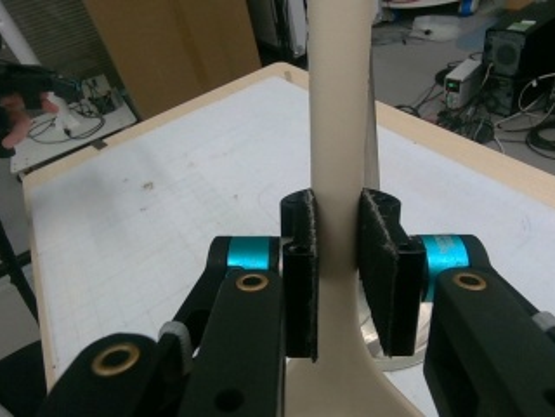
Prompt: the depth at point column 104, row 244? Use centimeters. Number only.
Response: 50.5

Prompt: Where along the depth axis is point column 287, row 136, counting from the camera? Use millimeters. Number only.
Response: 603

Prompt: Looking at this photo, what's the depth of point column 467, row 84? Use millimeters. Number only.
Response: 1583

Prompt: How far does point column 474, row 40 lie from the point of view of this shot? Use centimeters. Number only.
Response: 215.1

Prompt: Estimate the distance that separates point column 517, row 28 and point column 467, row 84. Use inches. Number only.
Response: 10.9

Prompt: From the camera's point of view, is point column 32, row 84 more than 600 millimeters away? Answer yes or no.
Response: No

